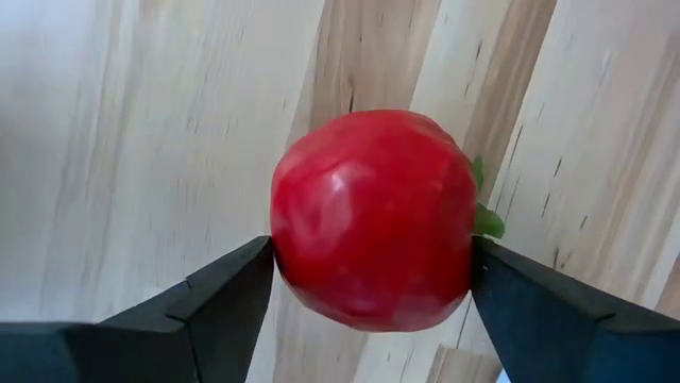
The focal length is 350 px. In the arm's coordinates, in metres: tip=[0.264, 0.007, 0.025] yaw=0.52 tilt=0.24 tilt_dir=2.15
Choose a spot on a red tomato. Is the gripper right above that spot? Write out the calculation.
Red tomato: pixel (371, 213)
Where the gripper would land: (374, 254)
Gap right in the picture ~ -0.003 m
Gap up in the picture ~ 0.018 m
Picture right, in the arm's axes = (cos(yaw), sin(yaw)) = (cos(0.52), sin(0.52)) = (0.868, 0.497)
Picture up, in the arm's axes = (-sin(yaw), cos(yaw)) = (-0.497, 0.868)
Move = gap right * picture right + gap up * picture up = -0.003 * (0.868, 0.497) + 0.018 * (-0.497, 0.868) = (-0.012, 0.014) m
New position = tip + move = (0.264, 0.007) + (-0.012, 0.014) = (0.252, 0.021) m
Length of the move = sqrt((-0.012)**2 + 0.014**2) = 0.018 m
Lined up (within 0.02 m)? 0.018 < 0.02, so yes
